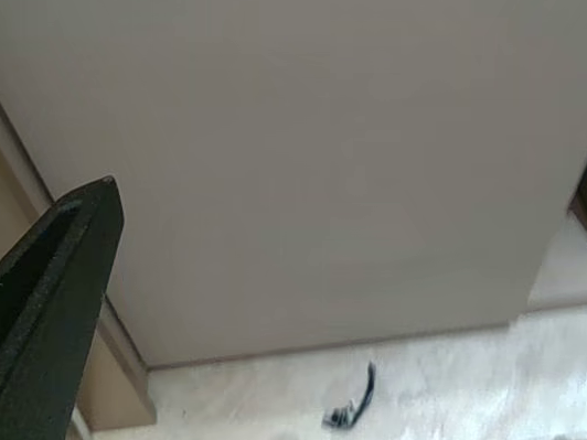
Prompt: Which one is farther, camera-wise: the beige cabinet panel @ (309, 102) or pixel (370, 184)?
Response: pixel (370, 184)

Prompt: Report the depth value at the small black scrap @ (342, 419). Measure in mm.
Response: 713

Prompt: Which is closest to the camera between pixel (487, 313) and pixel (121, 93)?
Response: pixel (121, 93)

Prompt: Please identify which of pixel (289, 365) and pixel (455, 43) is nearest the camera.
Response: pixel (455, 43)

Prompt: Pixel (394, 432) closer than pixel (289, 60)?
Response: no

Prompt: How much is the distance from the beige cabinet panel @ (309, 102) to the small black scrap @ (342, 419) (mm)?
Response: 384

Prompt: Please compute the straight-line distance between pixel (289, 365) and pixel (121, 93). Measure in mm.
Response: 405

